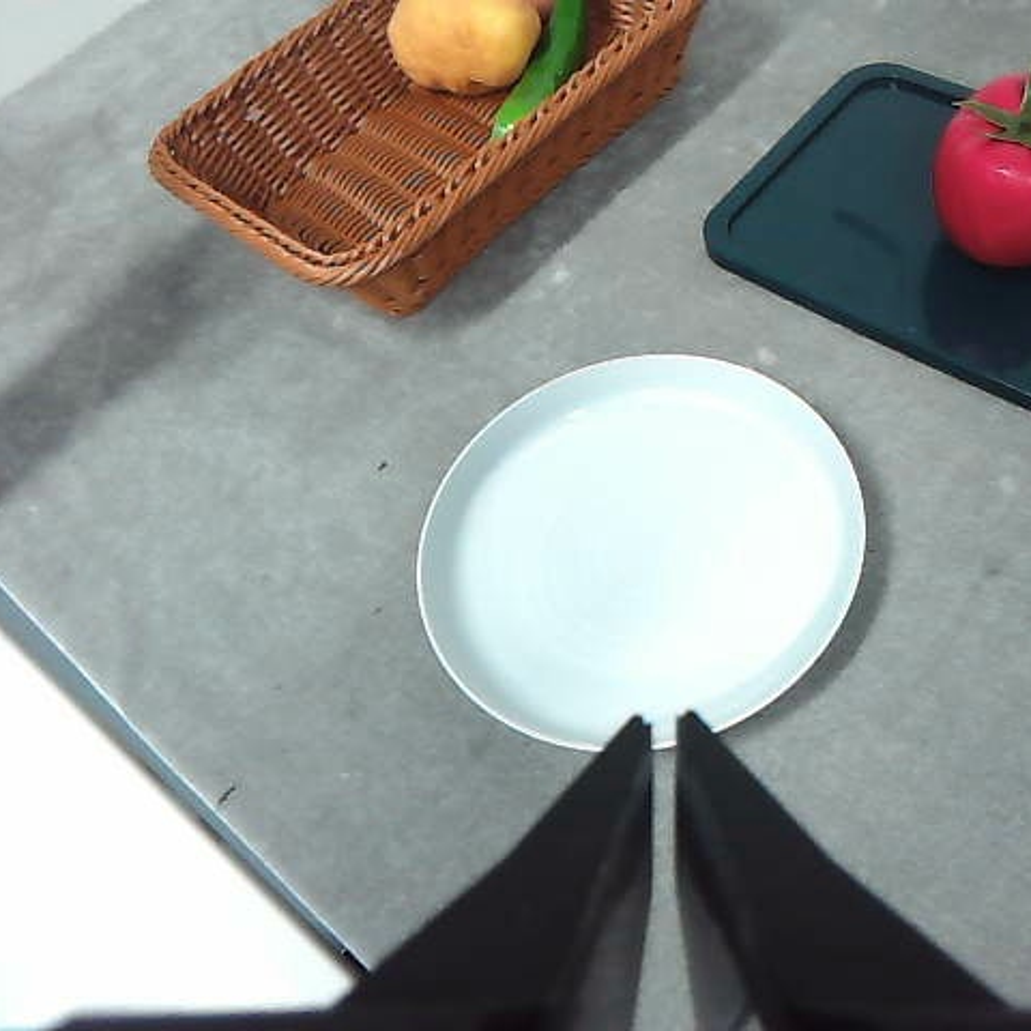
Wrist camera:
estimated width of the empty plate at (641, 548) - 7 inches.
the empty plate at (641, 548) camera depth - 16 inches.
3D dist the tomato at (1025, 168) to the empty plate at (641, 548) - 9 inches.
